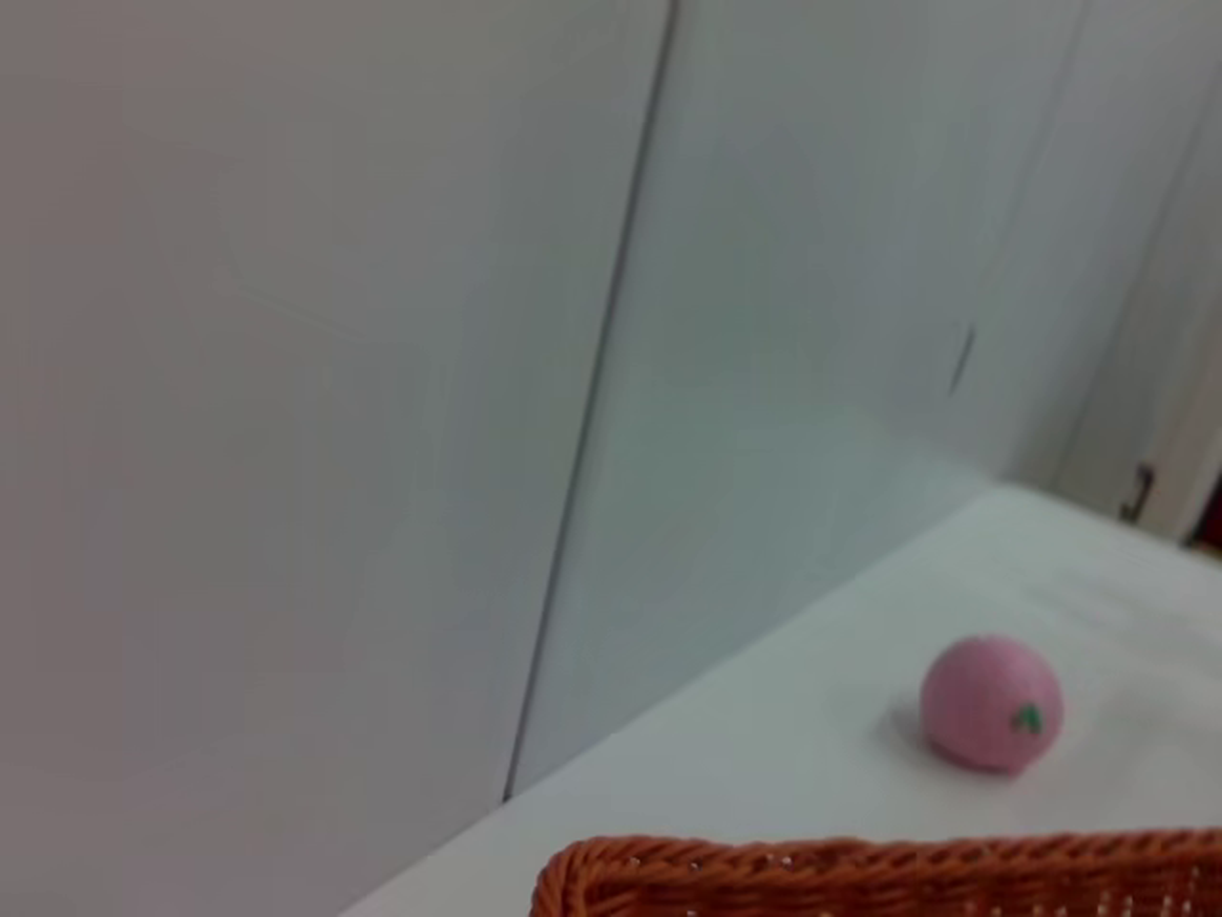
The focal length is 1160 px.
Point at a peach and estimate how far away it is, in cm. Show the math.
Position in the image: (991, 705)
Edges: (971, 768), (1013, 641)
Apparent size = √((1013 − 971)² + (768 − 641)²) = 134 px
Real size ≈ 6.6 cm
Depth = focal length × real size ÷ apparent size = 1160 × 6.6 ÷ 134 = 57.1 cm
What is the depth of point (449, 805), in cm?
45.3
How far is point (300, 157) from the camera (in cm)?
27.6
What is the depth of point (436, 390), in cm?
34.9
